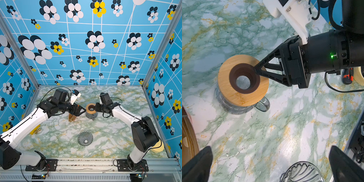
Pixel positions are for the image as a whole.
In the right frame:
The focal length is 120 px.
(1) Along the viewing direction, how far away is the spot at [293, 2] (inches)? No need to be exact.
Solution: Approximately 7 in
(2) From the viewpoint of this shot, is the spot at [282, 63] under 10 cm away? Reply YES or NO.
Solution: NO
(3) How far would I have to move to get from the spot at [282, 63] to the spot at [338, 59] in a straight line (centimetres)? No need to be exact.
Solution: Approximately 8 cm
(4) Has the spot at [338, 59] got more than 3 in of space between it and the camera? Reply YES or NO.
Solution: YES
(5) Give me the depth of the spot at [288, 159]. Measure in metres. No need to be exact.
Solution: Approximately 0.34 m
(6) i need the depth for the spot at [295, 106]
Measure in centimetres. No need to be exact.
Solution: Approximately 39 cm
